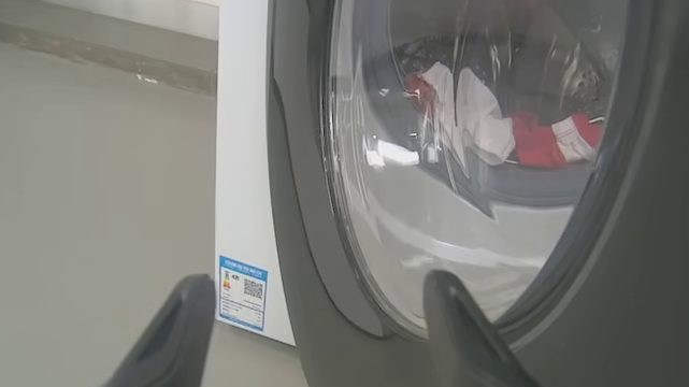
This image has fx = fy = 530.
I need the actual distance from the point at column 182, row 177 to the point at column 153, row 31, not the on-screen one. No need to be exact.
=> 0.66 m
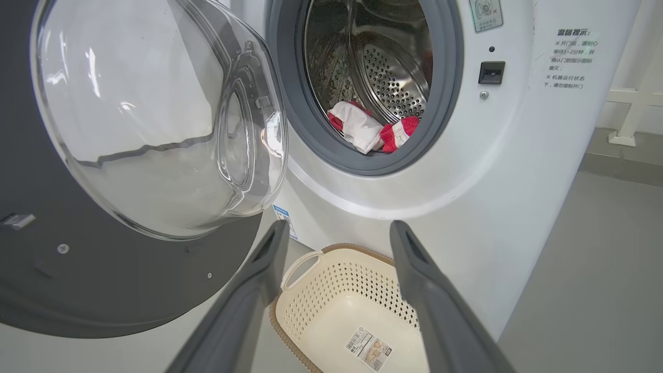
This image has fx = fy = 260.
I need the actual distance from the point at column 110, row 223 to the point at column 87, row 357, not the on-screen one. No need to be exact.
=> 0.67 m
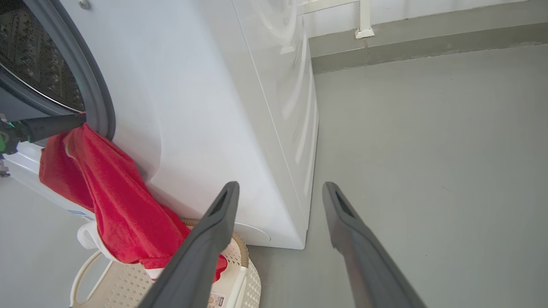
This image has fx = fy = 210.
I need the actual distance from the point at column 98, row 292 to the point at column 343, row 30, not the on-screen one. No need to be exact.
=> 1.33 m
